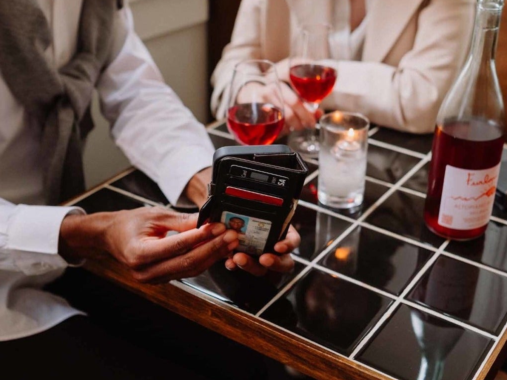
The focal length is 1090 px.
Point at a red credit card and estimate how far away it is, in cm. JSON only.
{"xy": [253, 195], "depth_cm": 122.2}
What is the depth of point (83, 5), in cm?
161.1
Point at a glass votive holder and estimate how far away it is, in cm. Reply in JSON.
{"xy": [342, 159], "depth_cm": 141.8}
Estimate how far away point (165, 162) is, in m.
1.503
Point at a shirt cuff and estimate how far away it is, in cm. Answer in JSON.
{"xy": [38, 237], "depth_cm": 136.2}
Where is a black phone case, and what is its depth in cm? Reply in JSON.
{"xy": [258, 190], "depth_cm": 121.7}
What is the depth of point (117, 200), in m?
1.459
